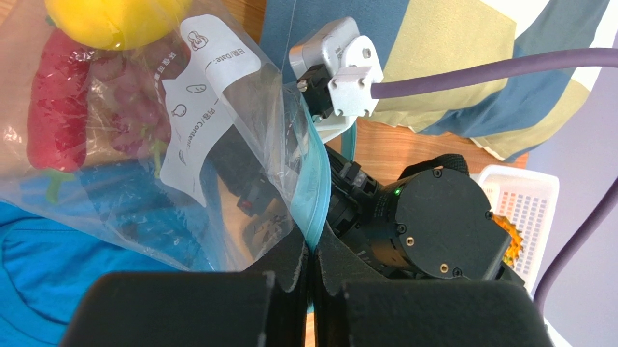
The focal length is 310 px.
Q1. Longest visible extent of the red chili? A rough figure will do.
A1. That's around 9 cm.

Q2. What depth would a depth sensor at the camera report for the red chili? A rough figure will do.
A2. About 21 cm from the camera.

Q3. Give me the depth of the yellow lemon. A rough figure will do.
A3. About 20 cm from the camera.

